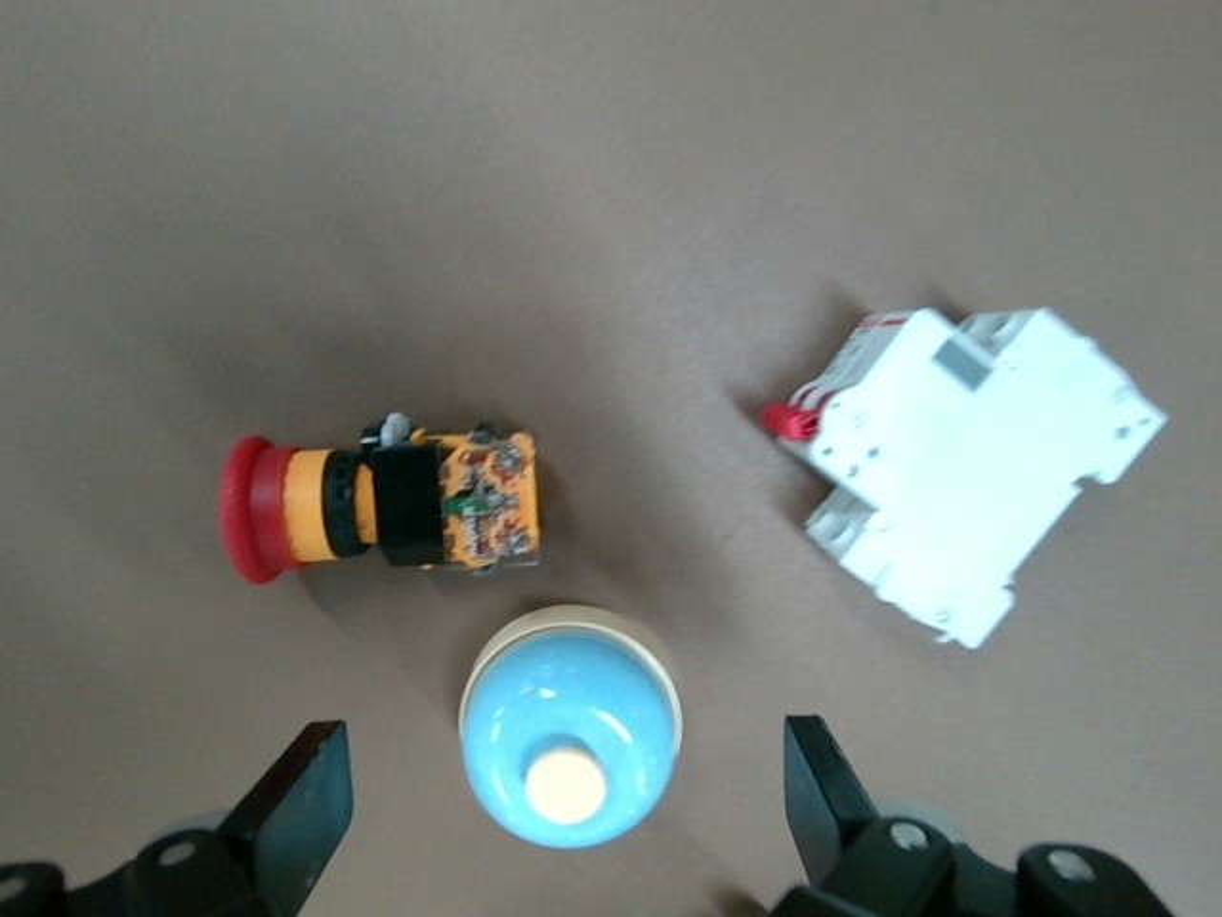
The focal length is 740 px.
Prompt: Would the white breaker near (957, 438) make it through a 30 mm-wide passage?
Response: no

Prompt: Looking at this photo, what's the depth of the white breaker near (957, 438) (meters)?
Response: 0.177

